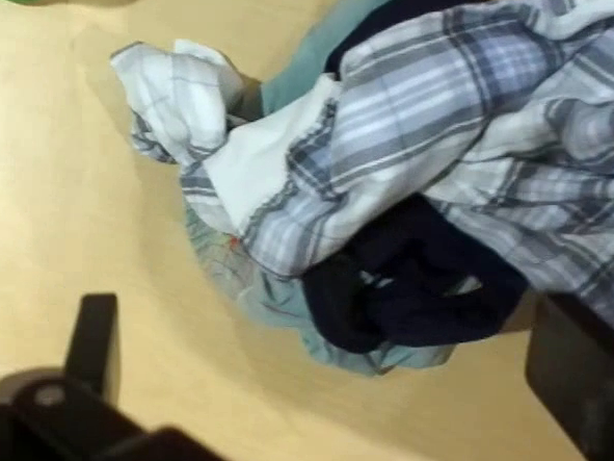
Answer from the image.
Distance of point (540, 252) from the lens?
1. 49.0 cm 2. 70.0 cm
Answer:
1. 49.0 cm
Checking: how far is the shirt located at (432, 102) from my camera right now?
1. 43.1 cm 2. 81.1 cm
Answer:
1. 43.1 cm
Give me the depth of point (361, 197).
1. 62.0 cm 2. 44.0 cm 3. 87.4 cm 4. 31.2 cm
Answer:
2. 44.0 cm
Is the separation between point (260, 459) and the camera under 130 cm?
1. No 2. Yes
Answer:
2. Yes
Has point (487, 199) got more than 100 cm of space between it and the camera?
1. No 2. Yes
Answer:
1. No
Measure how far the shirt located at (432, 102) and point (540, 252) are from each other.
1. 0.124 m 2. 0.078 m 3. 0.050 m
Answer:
1. 0.124 m
